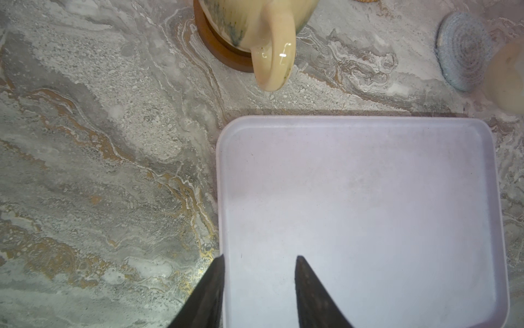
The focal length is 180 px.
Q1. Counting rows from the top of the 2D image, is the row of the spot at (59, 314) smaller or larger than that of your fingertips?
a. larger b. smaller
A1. a

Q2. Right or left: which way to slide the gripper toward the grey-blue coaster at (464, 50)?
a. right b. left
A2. a

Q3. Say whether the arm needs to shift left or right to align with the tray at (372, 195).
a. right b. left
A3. a

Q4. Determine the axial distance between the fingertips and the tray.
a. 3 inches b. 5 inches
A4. b

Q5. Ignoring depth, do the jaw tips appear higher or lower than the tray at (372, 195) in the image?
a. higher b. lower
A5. b

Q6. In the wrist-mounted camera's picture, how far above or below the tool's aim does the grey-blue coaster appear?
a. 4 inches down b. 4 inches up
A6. b

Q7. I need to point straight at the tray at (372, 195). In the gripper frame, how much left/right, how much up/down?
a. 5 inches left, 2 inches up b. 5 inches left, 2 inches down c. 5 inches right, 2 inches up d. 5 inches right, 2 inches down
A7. d

